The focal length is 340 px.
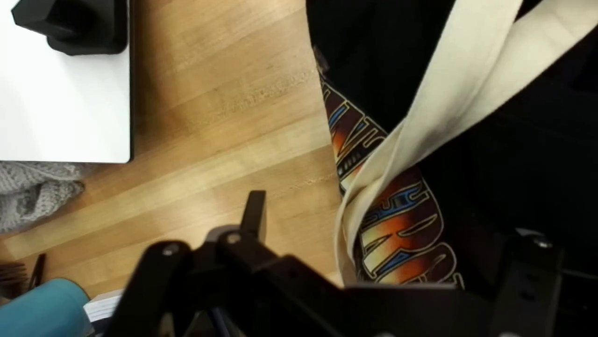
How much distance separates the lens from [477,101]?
16.4 cm

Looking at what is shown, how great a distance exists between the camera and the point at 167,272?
98 millimetres

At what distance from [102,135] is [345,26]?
0.695ft

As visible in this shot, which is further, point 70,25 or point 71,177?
point 71,177

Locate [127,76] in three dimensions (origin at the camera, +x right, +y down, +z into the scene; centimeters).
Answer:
(-13.6, -7.2, 27.1)

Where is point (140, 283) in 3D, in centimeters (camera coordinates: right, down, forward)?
(-4.3, 3.1, 9.4)

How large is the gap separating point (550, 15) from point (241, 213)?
25.5 centimetres

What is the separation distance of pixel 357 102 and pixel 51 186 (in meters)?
0.314

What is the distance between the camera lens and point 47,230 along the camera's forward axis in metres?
0.371

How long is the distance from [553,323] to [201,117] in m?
0.279

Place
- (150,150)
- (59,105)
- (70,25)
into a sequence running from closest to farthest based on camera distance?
(70,25) < (59,105) < (150,150)

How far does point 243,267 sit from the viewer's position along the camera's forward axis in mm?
102

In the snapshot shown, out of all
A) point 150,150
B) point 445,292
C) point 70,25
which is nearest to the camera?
point 445,292

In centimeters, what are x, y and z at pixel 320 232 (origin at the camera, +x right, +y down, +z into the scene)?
(1.8, 5.6, 29.8)

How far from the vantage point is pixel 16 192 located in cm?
33.5

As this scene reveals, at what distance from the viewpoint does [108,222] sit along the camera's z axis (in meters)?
0.351

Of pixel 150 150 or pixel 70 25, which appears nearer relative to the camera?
pixel 70 25

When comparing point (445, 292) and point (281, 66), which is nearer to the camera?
point (445, 292)

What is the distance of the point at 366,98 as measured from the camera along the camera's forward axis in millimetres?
193

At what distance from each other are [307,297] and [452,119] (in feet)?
0.395

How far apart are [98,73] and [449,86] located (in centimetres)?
26.1

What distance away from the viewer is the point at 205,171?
12.30 inches

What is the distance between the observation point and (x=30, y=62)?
28.3cm
